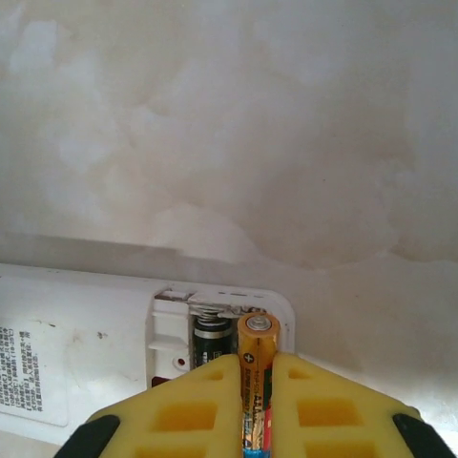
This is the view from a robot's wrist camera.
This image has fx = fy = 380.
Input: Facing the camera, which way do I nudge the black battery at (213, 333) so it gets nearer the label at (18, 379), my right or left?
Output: right
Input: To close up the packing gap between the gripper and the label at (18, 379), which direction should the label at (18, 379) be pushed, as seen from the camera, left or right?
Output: right
